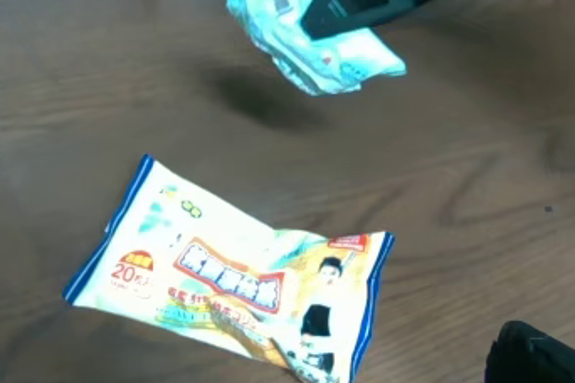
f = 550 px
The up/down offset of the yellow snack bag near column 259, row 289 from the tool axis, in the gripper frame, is 19.9 centimetres down.
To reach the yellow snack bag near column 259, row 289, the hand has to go right.
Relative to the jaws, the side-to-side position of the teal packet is 7.1 centimetres to the right.
